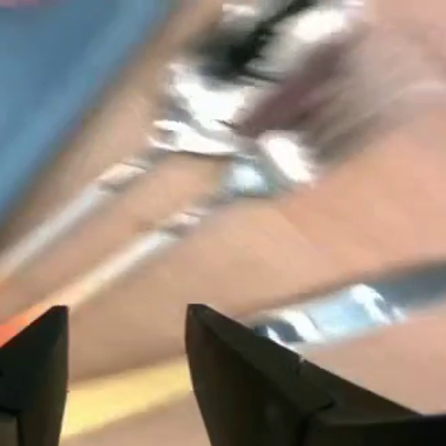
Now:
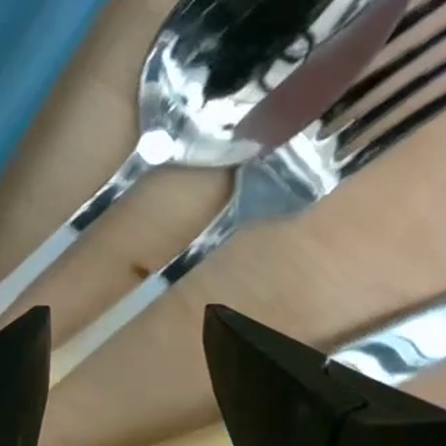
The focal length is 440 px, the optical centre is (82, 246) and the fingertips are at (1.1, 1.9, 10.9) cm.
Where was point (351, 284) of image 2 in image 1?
[309, 256]
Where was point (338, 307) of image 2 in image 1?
[297, 273]
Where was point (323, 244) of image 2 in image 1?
[292, 222]
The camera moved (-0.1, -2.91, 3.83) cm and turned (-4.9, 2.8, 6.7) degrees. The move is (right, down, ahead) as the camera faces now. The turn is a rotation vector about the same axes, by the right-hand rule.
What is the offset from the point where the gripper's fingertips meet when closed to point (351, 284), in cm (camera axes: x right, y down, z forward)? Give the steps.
In image 1: (309, 256)
Lens distortion: small
Without the rotation = (309, 256) rotated by (4.9, -2.8, -6.7) degrees = (281, 194)
Disparity in y = 194 - 284 = -90 px
Pixels from centre = 194 - 246 = -52 px
Depth = (focal length * move down - pixels from centre * move ahead) / disparity = (440 * (-2.91) - (-52) * 3.83) / (-90) = (-1280.4 - (-199.16)) / (-90) = -1081.24 / (-90) = 12.0 cm
Right of the camera = (x - centre x) * depth / focal length = (351 - 82) * 12.0 / 440 = 7.3 cm
Down from the camera = (y - centre y) * depth / focal length = (284 - 246) * 12.0 / 440 = 1.0 cm
From the fingertips = (right, down, depth) - fingertips = (7.3, 1.0, 12.0) - (1.1, 1.9, 10.9) = (6.2, -0.9, 1.1) cm
Would closing now pinch that exact spot? no
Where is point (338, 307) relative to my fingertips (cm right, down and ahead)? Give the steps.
In image 1: (297, 273)
Lens distortion: small
Without the rotation = (297, 273) rotated by (4.9, -2.8, -6.7) degrees = (271, 212)
Disparity in y = 212 - 307 = -95 px
Pixels from centre = 212 - 246 = -34 px
Depth = (focal length * move down - pixels from centre * move ahead) / disparity = (440 * (-2.91) - (-34) * 3.83) / (-95) = (-1280.4 - (-130.22)) / (-95) = -1150.18 / (-95) = 12.1 cm
Right of the camera = (x - centre x) * depth / focal length = (338 - 82) * 12.1 / 440 = 7.0 cm
Down from the camera = (y - centre y) * depth / focal length = (307 - 246) * 12.1 / 440 = 1.7 cm
From the fingertips = (right, down, depth) - fingertips = (7.0, 1.7, 12.1) - (1.1, 1.9, 10.9) = (5.9, -0.2, 1.2) cm
Would closing now pinch that exact spot? no
